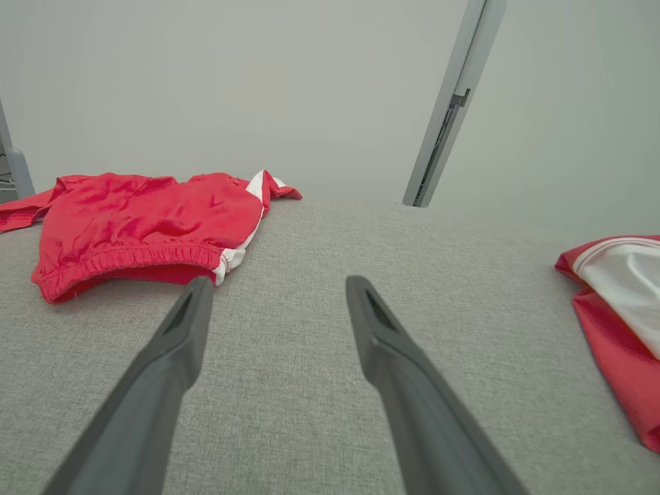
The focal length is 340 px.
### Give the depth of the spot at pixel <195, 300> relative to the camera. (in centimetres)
The spot at pixel <195, 300> sits about 8.8 cm away.

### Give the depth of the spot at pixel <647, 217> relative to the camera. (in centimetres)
The spot at pixel <647, 217> sits about 90.6 cm away.

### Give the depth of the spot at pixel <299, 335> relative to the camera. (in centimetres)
The spot at pixel <299, 335> sits about 22.9 cm away.

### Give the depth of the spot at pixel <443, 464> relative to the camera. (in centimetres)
The spot at pixel <443, 464> sits about 5.7 cm away.

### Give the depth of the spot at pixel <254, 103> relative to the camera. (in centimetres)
The spot at pixel <254, 103> sits about 73.8 cm away.

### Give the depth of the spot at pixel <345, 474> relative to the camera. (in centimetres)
The spot at pixel <345, 474> sits about 16.5 cm away.

